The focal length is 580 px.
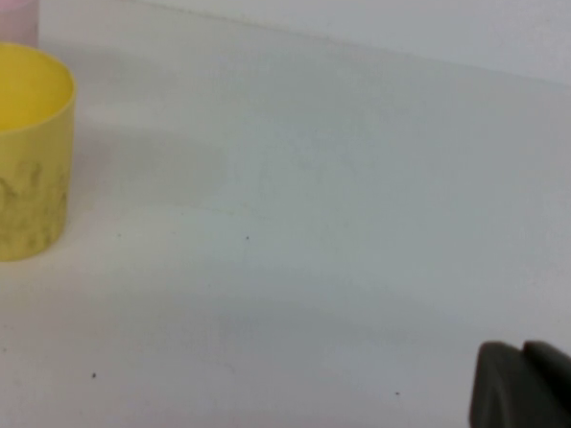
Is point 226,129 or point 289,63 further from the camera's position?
point 289,63

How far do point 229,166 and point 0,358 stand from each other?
18.6 centimetres

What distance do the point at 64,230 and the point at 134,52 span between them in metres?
0.214

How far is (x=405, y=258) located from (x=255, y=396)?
0.450 ft

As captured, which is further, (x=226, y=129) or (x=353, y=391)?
(x=226, y=129)

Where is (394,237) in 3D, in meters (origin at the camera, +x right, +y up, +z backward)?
(0.069, -0.015, -0.366)

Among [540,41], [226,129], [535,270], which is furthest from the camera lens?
[540,41]

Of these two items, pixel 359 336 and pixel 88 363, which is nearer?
pixel 88 363

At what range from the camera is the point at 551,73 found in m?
0.595

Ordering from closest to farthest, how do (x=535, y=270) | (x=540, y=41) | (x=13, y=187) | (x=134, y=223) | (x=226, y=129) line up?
(x=13, y=187)
(x=134, y=223)
(x=535, y=270)
(x=226, y=129)
(x=540, y=41)

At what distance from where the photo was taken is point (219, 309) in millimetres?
296

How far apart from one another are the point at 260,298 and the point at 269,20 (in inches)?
13.49

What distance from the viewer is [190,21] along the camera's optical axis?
53.8 cm

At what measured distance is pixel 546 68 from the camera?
59.2 cm

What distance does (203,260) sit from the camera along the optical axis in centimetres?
31.9

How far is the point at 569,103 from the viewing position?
565mm

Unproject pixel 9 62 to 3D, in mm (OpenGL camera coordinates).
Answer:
(-134, 73, -287)

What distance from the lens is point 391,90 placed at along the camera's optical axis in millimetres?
512

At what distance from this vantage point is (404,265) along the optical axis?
0.349 metres

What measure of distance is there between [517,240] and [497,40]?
0.268m

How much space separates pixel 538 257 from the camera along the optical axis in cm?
38.0

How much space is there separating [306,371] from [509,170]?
26.2cm

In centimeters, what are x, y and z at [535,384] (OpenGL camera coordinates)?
(4.1, -2.8, -9.5)
